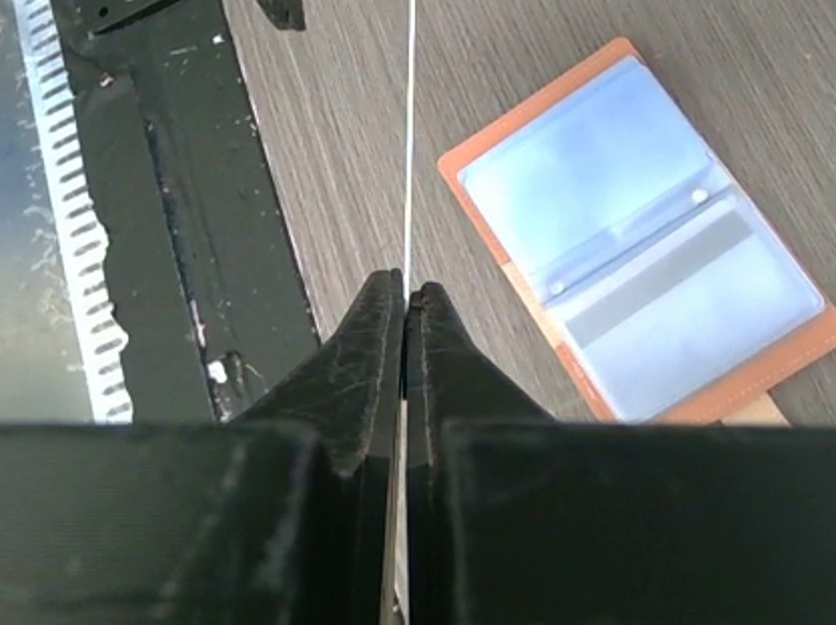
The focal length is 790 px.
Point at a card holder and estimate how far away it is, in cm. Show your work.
Pixel: (672, 303)
Endpoints: (536, 96), (745, 403)
Size in pixels = √((745 − 536)² + (403 − 96)²) = 371 px
Physical size ≈ 15.7 cm
Distance from the camera = focal length × physical size ÷ size in pixels = 790 × 15.7 ÷ 371 = 33.4 cm
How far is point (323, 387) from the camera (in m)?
0.090
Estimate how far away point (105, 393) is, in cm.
39.8
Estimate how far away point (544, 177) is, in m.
0.348
